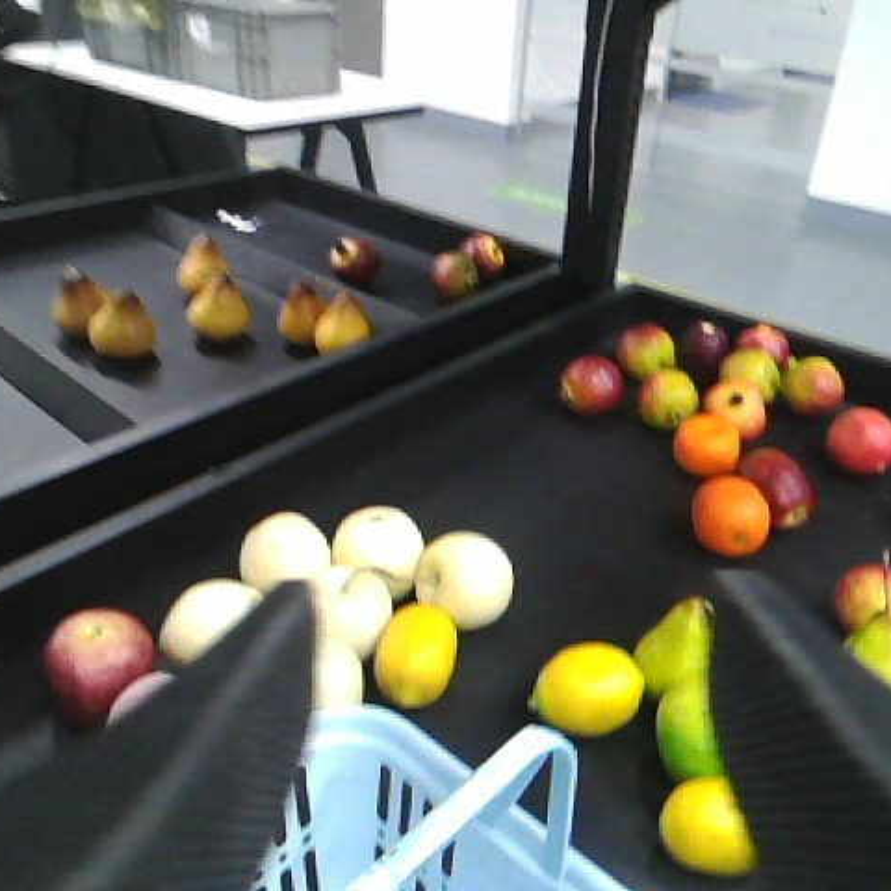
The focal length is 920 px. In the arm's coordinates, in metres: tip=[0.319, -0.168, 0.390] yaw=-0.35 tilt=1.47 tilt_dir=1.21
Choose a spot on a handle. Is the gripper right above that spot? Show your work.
Handle: pixel (503, 778)
Going straight down, the gripper lands: below the picture
Gap right in the picture ≈ 0.023 m
Gap up in the picture ≈ 0.163 m
Picture right, in the arm's axes = (cos(yaw), sin(yaw)) = (cos(-0.35), sin(-0.35)) = (0.939, -0.343)
Picture up, in the arm's axes = (-sin(yaw), cos(yaw)) = (0.343, 0.939)
Move = gap right * picture right + gap up * picture up = 0.023 * (0.939, -0.343) + 0.163 * (0.343, 0.939) = (0.078, 0.145) m
New position = tip + move = (0.319, -0.168) + (0.078, 0.145) = (0.397, -0.023) m
Distance to move = sqrt(0.078^2 + 0.145^2) = 0.165 m
Lined up (within 0.02 m)? 0.165 >= 0.02, so no
